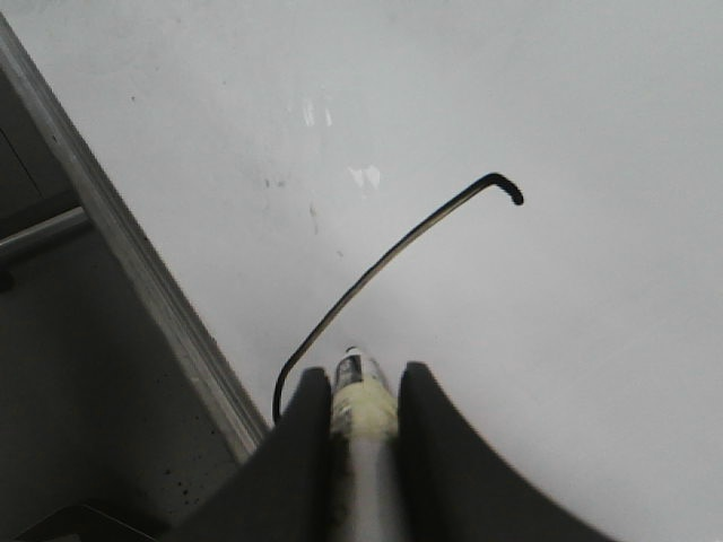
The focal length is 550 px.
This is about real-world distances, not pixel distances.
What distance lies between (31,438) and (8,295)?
0.976 feet

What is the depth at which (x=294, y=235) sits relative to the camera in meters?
0.214

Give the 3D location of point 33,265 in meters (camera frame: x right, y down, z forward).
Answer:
(-0.676, 0.014, 1.134)

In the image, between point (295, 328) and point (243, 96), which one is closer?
point (295, 328)

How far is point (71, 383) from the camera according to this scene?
3.418 feet

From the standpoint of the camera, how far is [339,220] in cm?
21.0

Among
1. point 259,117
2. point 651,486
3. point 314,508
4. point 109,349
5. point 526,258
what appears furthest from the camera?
point 109,349

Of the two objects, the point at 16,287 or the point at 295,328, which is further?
the point at 16,287

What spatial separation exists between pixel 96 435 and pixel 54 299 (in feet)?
0.942

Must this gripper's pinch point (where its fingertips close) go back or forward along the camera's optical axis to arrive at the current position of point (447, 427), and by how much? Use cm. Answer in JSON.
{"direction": "back", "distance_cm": 3.1}

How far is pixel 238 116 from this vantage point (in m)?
0.236

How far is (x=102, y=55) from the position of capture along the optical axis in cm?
27.2

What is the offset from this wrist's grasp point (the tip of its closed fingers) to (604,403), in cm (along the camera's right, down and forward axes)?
(7.2, 1.2, 5.2)

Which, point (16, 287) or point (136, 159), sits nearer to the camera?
point (136, 159)

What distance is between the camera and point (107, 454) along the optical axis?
3.243 ft

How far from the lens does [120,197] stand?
0.252 meters

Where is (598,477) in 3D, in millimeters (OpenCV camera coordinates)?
(69, 65, 167)

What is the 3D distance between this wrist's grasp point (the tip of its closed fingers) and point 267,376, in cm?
9.9

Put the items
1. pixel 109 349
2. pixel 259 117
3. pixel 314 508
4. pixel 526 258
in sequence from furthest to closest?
1. pixel 109 349
2. pixel 259 117
3. pixel 526 258
4. pixel 314 508

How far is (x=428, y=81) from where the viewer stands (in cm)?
21.7

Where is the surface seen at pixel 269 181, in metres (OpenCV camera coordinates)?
(-0.039, -0.031, 0.223)

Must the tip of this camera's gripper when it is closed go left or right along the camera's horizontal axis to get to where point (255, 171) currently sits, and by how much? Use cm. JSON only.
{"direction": "left", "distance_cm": 4.6}

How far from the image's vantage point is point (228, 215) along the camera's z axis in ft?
0.740

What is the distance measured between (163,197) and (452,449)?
196mm

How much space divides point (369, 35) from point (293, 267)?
10.1 centimetres

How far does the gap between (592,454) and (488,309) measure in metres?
0.053

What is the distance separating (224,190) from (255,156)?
1.9 centimetres
